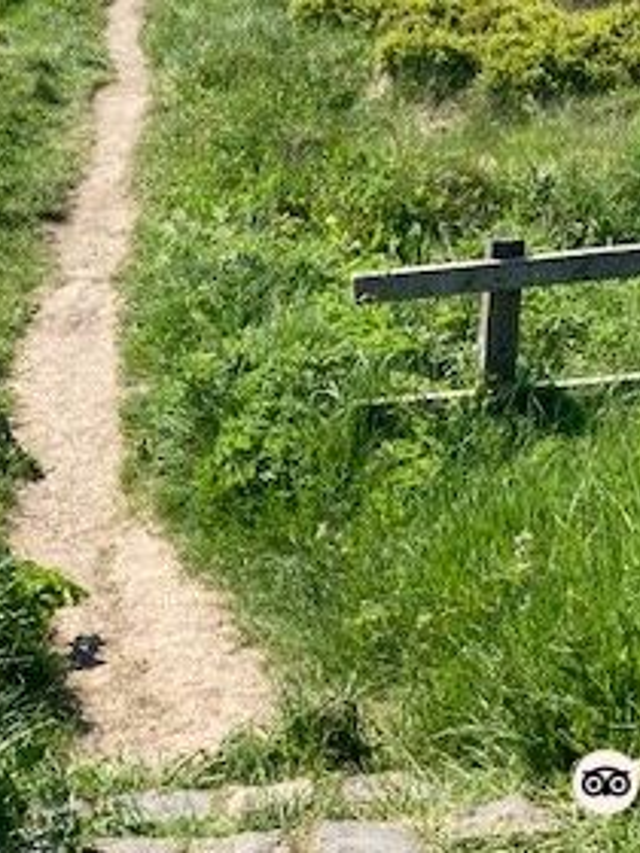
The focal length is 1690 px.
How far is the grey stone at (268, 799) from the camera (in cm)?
530.9
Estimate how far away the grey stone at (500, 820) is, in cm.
489.5
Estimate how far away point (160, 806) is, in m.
5.387
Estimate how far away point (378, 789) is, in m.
5.293
